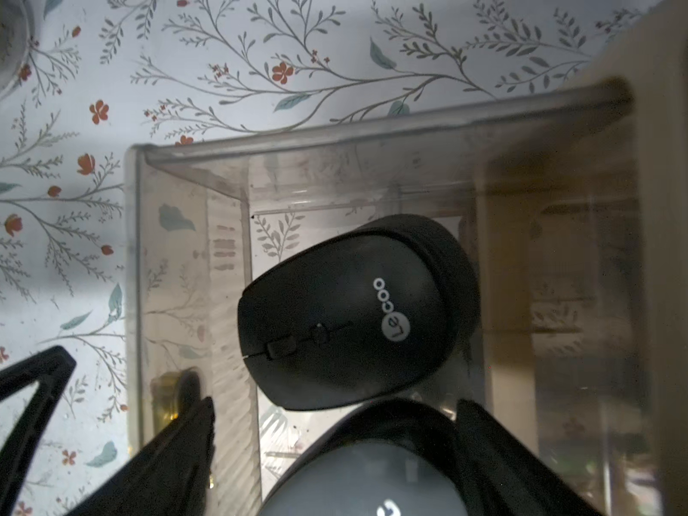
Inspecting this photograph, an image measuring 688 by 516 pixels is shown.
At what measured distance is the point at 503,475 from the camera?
76mm

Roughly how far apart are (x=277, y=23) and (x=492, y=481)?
27.2cm

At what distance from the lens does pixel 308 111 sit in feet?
0.695

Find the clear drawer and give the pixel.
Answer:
(339, 134)

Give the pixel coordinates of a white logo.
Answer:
(397, 326)

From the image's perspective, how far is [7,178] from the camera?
0.728 ft

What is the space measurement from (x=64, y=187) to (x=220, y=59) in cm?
15.4

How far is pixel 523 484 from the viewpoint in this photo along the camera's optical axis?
69mm

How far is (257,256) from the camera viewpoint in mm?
214

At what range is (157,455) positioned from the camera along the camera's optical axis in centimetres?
6.7

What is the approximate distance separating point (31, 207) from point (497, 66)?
0.368 meters

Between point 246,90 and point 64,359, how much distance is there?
0.622 ft

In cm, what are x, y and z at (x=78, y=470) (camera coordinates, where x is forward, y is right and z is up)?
(22.2, -20.7, -15.4)

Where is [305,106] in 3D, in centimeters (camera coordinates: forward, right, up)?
(21.2, -2.9, 10.4)

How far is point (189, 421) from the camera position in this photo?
0.080 m

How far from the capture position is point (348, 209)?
211 mm
